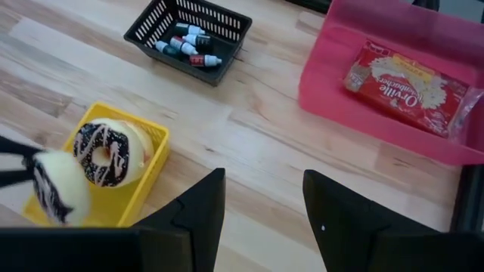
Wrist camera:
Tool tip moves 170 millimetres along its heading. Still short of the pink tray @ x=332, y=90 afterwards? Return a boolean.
true
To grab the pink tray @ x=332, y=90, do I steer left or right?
right
